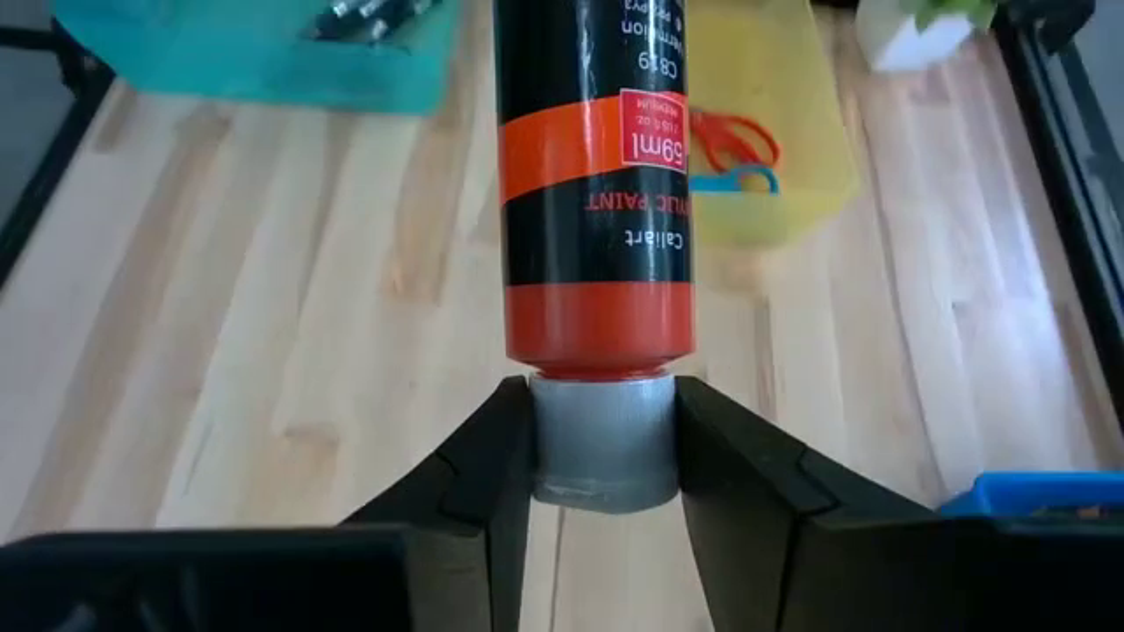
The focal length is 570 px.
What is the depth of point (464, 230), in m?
0.40
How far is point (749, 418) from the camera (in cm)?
8.8
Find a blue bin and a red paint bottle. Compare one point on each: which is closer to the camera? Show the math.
Blue bin: at (220, 50), depth ≈ 39.3 cm
Red paint bottle: at (590, 60), depth ≈ 8.8 cm
Comparison: 8.8 < 39.3
Answer: red paint bottle
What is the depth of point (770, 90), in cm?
46.4
